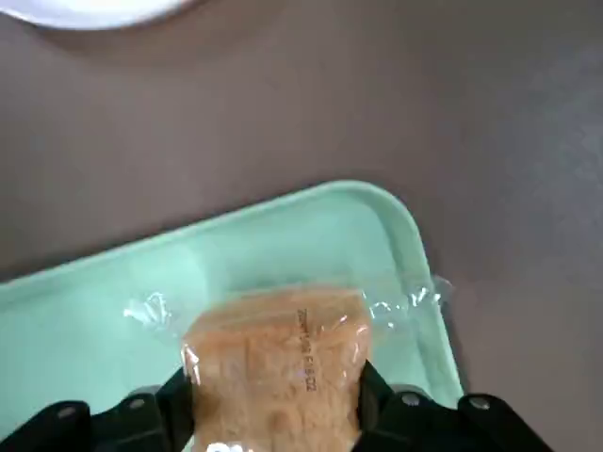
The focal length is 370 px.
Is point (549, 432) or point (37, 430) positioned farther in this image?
point (549, 432)

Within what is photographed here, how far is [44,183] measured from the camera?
180mm

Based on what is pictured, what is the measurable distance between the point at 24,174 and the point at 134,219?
6.0 cm

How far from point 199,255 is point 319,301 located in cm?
6.8

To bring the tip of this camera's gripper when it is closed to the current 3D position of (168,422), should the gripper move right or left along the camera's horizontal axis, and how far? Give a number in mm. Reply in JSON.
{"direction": "left", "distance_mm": 32}

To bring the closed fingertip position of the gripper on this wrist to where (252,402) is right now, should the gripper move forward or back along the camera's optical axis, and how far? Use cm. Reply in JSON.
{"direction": "back", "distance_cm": 2.1}

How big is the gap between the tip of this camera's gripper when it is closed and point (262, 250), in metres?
0.050

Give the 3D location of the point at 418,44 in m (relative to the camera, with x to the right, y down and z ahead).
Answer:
(0.055, -0.086, 0.170)

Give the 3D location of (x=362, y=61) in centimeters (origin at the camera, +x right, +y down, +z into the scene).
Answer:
(2.8, -7.9, 17.2)

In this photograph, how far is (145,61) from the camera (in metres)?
0.173

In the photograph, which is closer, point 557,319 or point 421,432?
point 421,432

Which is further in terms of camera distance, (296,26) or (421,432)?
(296,26)

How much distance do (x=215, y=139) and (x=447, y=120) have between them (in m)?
0.111

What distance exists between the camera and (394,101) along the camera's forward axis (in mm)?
173

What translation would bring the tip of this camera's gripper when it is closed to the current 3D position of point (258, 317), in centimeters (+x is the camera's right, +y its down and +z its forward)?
(-0.9, -2.0, -1.4)

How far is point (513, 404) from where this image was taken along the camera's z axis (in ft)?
0.606

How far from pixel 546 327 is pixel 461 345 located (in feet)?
0.142

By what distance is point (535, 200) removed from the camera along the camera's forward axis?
0.175 metres

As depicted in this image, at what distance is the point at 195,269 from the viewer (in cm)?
17.9

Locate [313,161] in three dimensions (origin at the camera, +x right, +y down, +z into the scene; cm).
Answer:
(0.5, -3.2, 17.6)

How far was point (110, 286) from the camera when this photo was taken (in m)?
0.179

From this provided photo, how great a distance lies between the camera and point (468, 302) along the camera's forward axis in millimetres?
180

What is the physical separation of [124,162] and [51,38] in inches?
2.66

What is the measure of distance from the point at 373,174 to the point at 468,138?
4.8cm

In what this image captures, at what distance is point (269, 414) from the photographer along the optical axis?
13.5cm
